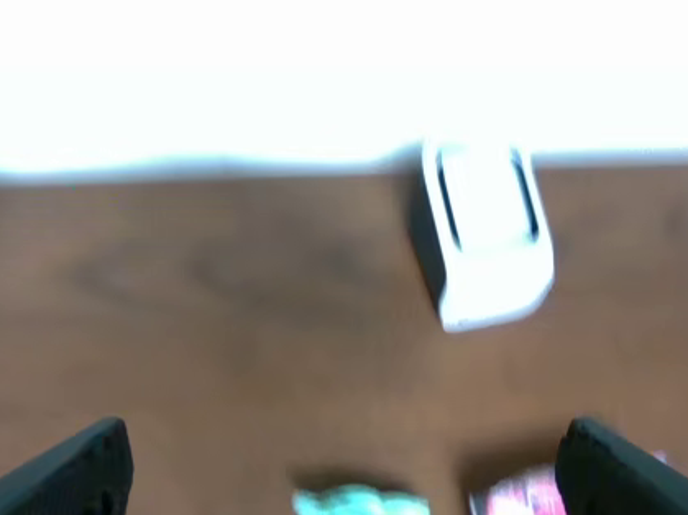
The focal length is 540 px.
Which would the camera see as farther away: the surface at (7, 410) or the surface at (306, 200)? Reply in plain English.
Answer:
Looks like the surface at (306, 200).
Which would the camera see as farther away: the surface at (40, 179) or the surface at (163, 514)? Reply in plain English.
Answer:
Looks like the surface at (40, 179).
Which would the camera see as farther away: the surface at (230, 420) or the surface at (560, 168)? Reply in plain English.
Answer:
Looks like the surface at (560, 168).
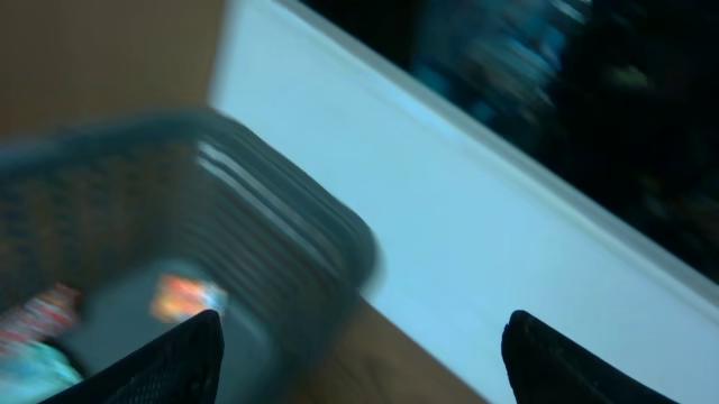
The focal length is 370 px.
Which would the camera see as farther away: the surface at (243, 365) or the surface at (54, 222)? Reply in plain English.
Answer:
Looks like the surface at (243, 365).
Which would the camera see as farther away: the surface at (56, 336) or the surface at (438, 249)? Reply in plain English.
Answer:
Looks like the surface at (438, 249).
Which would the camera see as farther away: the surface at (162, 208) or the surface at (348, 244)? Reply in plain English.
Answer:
Looks like the surface at (162, 208).
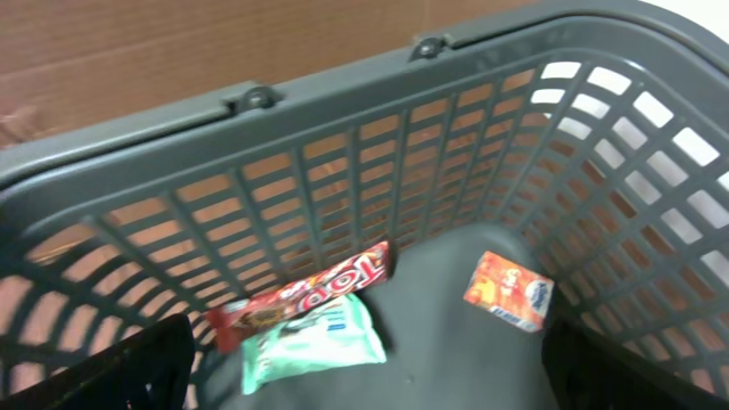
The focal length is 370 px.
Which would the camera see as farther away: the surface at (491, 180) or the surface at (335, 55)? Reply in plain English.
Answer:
Looks like the surface at (335, 55).
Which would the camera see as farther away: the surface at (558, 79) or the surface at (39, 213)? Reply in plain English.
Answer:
Looks like the surface at (558, 79).
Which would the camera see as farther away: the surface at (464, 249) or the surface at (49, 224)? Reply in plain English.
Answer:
Looks like the surface at (464, 249).
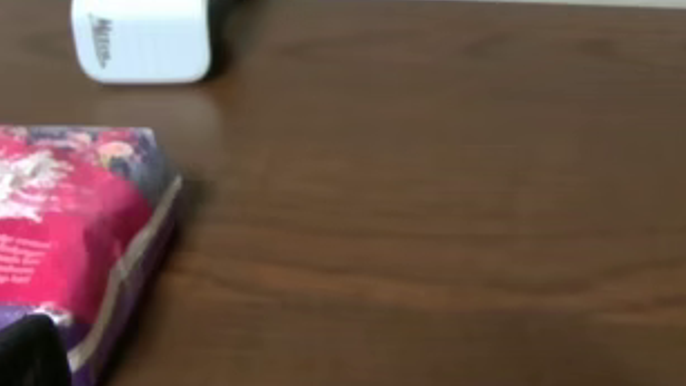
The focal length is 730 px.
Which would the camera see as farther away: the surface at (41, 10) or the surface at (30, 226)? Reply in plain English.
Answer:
Looks like the surface at (41, 10).
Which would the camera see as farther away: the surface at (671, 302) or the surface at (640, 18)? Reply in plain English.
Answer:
Looks like the surface at (640, 18).
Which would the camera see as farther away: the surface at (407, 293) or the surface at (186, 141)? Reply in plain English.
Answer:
Looks like the surface at (186, 141).
